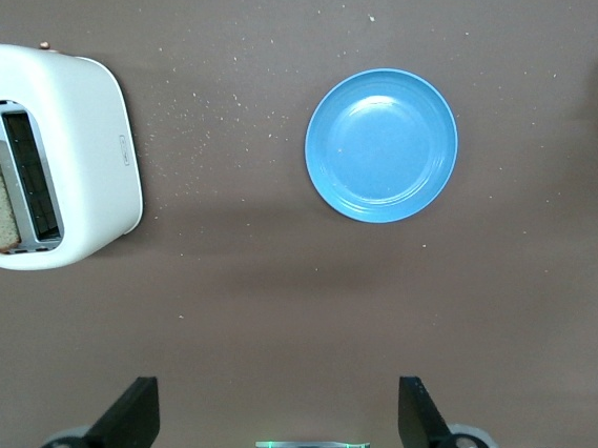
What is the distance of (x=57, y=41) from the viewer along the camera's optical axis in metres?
0.52

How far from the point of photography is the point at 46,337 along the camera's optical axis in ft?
2.09

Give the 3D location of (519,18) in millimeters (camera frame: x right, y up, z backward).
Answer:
(277, 258, -507)

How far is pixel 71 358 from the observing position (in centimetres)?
64.7

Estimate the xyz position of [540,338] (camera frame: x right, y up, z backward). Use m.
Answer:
(0.381, -0.180, -0.628)

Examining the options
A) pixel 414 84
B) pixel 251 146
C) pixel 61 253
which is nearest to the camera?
pixel 61 253

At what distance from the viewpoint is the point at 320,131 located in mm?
536

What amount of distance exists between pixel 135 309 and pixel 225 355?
0.513ft

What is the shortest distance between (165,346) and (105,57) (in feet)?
1.39

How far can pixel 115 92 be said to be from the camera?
508 mm

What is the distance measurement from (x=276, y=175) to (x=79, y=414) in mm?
526

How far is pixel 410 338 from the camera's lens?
24.85 inches

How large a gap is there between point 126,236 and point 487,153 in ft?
1.71

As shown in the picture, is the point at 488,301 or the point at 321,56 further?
the point at 488,301

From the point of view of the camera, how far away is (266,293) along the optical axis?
61.3 cm

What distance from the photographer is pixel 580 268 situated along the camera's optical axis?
0.60 metres

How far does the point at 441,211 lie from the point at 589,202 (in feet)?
0.69

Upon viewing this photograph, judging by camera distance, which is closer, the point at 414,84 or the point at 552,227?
the point at 414,84

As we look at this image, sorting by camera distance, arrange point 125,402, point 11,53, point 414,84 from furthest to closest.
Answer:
point 414,84 > point 11,53 > point 125,402

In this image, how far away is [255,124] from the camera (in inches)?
21.50

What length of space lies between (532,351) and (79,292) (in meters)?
0.71

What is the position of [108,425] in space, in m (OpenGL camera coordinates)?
(-0.054, -0.058, -0.116)
